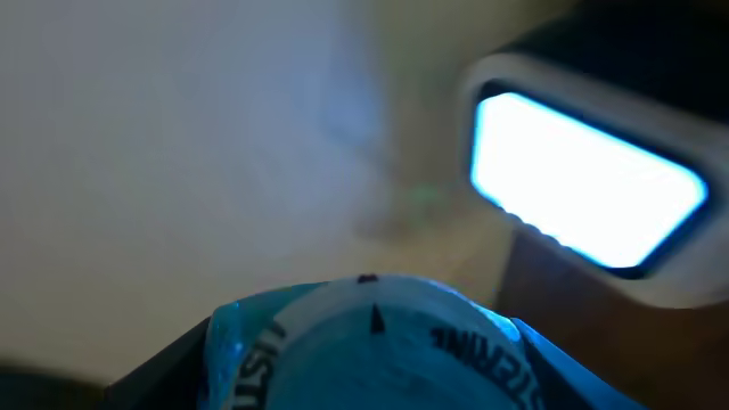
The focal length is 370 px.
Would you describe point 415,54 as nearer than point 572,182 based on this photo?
No

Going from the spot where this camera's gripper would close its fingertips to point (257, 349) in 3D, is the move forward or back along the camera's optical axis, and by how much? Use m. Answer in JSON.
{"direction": "back", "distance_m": 0.031}

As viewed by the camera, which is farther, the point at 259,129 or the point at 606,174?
the point at 259,129

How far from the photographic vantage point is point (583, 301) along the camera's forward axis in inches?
12.11

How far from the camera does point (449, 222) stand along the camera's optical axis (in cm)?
31.9

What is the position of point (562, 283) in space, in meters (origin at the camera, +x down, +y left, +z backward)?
(0.071, -0.180, -0.330)

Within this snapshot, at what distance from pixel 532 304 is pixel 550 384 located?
385 mm

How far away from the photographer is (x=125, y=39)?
13.8 cm

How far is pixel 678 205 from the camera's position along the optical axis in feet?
0.361

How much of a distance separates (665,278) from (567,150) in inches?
2.38

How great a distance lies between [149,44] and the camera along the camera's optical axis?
0.143 metres

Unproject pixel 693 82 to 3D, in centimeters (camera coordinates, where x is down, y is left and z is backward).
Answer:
(-3.6, -9.9, -11.0)

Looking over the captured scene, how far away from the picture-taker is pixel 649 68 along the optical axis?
117 millimetres

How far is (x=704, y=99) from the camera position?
10.3cm

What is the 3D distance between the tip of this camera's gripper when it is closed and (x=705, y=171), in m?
0.103

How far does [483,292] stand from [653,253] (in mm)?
365

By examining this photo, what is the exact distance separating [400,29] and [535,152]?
3.41 inches

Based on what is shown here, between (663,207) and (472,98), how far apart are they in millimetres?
78

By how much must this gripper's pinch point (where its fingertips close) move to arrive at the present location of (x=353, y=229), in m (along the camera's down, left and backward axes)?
(-0.016, 0.005, -0.181)

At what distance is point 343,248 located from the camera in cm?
28.7

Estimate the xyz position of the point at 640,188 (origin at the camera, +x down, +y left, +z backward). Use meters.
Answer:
(-0.005, -0.089, -0.117)

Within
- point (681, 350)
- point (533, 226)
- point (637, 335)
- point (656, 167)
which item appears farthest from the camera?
point (637, 335)

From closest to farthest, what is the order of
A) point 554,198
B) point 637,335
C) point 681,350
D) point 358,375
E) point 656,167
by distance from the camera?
1. point 358,375
2. point 656,167
3. point 554,198
4. point 681,350
5. point 637,335

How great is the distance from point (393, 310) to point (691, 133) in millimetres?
97

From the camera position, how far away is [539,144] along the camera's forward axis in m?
0.141

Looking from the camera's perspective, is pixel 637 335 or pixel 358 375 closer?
pixel 358 375

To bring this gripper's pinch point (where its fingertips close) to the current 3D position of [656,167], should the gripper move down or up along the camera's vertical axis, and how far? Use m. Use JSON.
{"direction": "up", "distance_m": 0.046}
